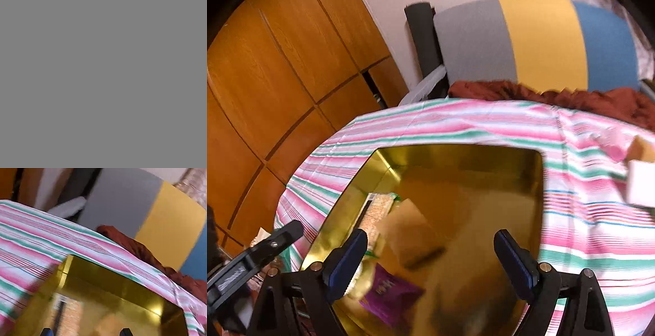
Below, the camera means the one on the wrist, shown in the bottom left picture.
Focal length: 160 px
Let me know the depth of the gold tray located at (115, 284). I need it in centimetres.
31 cm
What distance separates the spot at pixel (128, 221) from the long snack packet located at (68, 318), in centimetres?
85 cm
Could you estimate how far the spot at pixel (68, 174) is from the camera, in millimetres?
1188 mm
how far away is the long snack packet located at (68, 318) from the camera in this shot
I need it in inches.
8 in
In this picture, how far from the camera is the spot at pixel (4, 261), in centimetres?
28 cm
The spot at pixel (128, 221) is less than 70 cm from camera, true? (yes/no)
no
